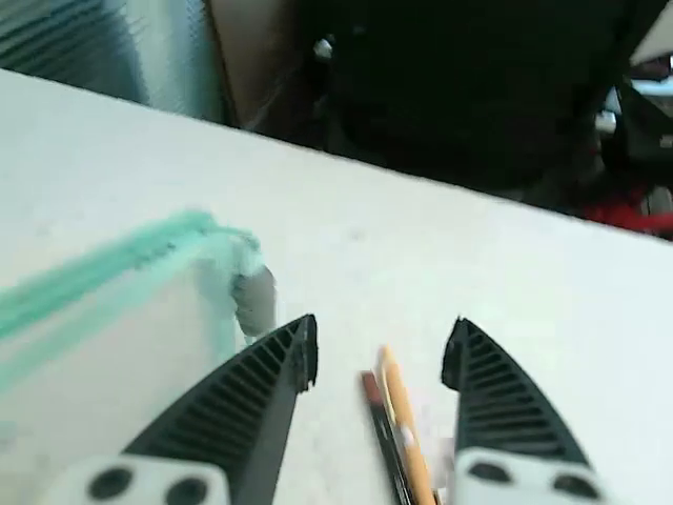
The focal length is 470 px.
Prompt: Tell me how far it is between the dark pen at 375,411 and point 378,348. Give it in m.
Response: 0.05 meters

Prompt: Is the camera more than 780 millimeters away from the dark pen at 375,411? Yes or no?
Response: No

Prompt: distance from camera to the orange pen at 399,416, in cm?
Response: 33 centimeters

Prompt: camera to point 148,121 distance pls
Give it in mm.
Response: 534 millimeters

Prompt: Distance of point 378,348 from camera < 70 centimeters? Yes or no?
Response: Yes

